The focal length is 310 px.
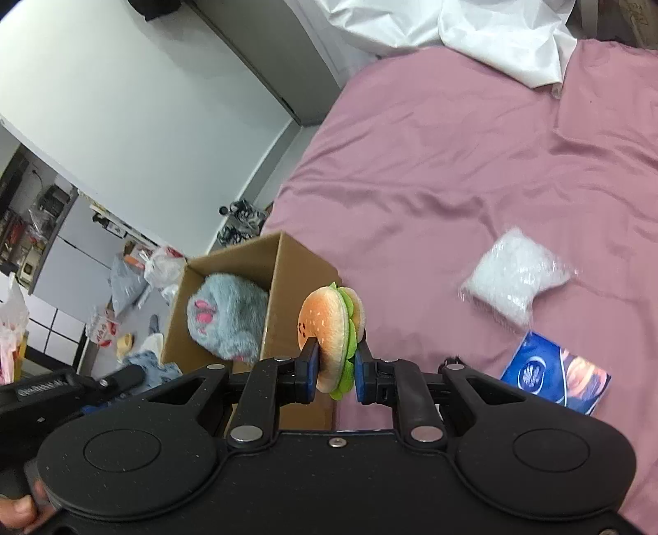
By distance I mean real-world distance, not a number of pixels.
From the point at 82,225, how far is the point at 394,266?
2294mm

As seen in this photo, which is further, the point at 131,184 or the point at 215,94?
the point at 215,94

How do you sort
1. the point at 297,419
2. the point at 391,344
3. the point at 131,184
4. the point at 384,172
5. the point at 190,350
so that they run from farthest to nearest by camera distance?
the point at 131,184, the point at 384,172, the point at 190,350, the point at 391,344, the point at 297,419

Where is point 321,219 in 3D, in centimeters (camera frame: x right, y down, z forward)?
(-1.9, -6.1, 36.0)

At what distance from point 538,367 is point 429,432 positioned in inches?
5.79

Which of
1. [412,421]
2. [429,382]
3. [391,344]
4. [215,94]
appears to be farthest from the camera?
[215,94]

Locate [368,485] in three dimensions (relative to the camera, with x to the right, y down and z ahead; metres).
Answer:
(0.005, 0.037, 0.043)

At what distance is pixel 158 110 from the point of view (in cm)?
97.3

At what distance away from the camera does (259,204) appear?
135.8cm

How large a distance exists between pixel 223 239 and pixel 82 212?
143.7 centimetres

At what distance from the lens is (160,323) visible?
137.7 cm

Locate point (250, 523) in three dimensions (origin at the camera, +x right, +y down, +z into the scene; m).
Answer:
(-0.013, 0.038, 0.033)

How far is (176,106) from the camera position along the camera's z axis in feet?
3.363

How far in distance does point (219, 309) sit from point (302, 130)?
4.771 ft

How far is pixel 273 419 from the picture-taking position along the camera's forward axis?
62mm

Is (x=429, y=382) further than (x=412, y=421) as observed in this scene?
Yes

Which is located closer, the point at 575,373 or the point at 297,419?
the point at 575,373

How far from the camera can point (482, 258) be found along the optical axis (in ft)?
0.683

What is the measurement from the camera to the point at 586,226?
0.182m

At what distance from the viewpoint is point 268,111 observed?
1369 mm

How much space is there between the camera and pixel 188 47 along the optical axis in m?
0.961

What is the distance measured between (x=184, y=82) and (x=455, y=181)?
4.215ft

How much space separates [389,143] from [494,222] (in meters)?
0.186
